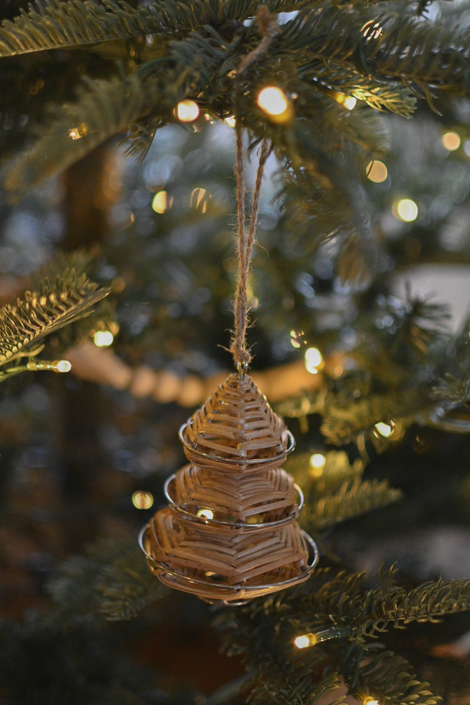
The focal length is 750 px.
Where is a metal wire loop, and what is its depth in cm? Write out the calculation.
Pixel: (233, 524)
Opposite edges: (169, 504), (296, 518)
Apparent span = √((296 − 169)² + (518 − 504)²) = 128 px
Real span ≈ 5.7 cm
Distance = focal length × real span / apparent span = 750 × 5.7 / 128 = 33.4 cm
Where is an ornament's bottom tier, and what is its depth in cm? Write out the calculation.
Pixel: (225, 558)
Opposite edges: (144, 548), (310, 565)
Apparent span = √((310 − 144)² + (565 − 548)²) = 167 px
Real span ≈ 7.5 cm
Distance = focal length × real span / apparent span = 750 × 7.5 / 167 = 33.7 cm
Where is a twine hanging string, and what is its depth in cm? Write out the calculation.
Pixel: (246, 236)
Opposite edges: (238, 369), (263, 5)
Apparent span = √((263 − 238)² + (369 − 5)²) = 365 px
Real span ≈ 16.0 cm
Distance = focal length × real span / apparent span = 750 × 16.0 / 365 = 32.9 cm
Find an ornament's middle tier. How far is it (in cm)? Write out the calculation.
Pixel: (233, 495)
Opposite edges: (166, 489), (297, 499)
Apparent span = √((297 − 166)² + (499 − 489)²) = 131 px
Real span ≈ 6.0 cm
Distance = focal length × real span / apparent span = 750 × 6.0 / 131 = 34.4 cm
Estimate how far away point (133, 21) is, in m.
0.312
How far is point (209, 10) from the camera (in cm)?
31.4
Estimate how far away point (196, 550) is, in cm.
33.5
